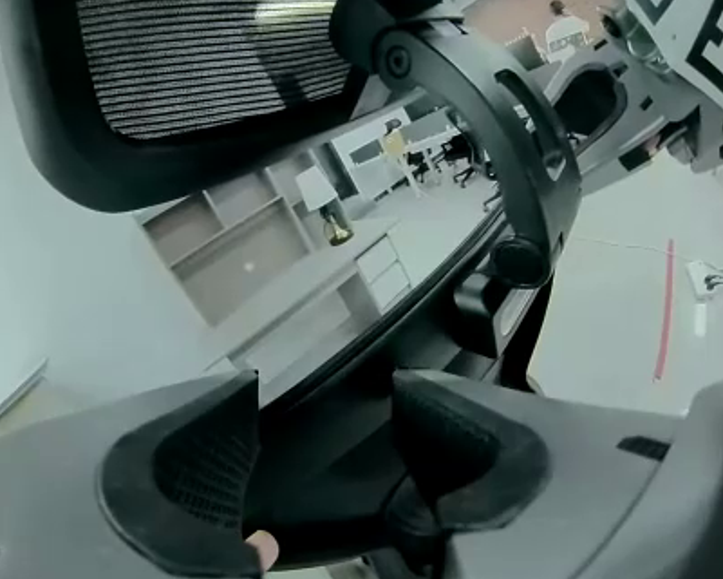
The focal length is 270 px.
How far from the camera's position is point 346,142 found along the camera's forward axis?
4.272m

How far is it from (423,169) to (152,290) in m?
4.184

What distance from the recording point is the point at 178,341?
109.9 cm

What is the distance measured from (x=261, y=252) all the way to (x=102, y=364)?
3.044ft

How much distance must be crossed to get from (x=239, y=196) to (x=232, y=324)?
58.6cm

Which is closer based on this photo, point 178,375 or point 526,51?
point 178,375

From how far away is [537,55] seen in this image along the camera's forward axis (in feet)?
5.181

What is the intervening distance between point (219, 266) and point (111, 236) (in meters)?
0.508

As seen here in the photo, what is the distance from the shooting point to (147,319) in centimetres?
100.8

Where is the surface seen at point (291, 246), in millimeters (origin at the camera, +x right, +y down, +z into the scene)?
(-354, -213, 1347)

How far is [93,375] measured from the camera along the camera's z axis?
0.895m

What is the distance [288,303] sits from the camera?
1.002 meters

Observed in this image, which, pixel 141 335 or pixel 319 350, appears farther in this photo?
pixel 319 350

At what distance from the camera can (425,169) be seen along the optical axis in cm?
411.1

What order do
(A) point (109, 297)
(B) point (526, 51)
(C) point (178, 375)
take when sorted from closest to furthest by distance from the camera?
1. (A) point (109, 297)
2. (C) point (178, 375)
3. (B) point (526, 51)

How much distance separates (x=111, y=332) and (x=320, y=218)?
3.757 ft

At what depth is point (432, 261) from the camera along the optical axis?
86.30 inches

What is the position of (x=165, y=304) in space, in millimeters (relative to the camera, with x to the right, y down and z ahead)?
(-863, 95, 1044)

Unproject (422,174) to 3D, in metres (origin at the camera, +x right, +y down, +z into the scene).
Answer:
(1.040, -1.876, 4.247)

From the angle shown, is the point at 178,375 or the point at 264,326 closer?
the point at 264,326

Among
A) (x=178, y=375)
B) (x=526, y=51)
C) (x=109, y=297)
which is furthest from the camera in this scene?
(x=526, y=51)

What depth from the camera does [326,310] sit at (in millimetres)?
1449

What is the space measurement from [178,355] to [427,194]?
3.530 m
